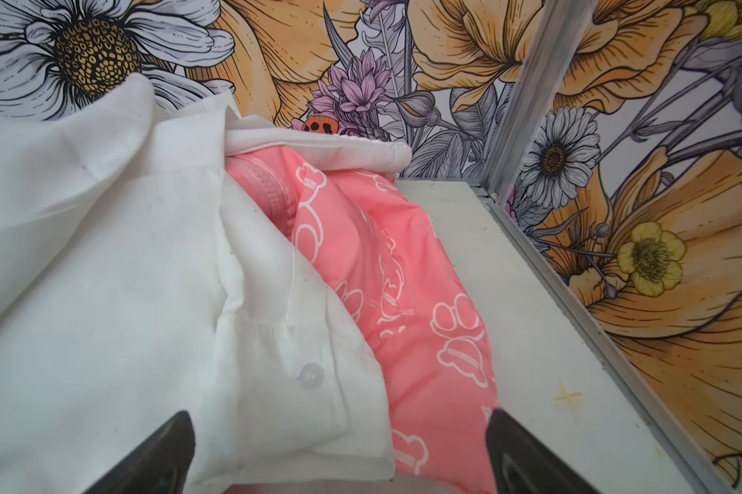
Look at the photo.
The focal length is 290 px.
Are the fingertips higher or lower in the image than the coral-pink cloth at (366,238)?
In the image, the fingertips appear lower than the coral-pink cloth at (366,238).
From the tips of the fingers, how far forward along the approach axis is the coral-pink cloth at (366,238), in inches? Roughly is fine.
That'd be 5 in.
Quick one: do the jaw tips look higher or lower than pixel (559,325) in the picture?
The jaw tips are lower in the picture.
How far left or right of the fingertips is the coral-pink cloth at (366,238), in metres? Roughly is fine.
I'd say 0.02 m right.
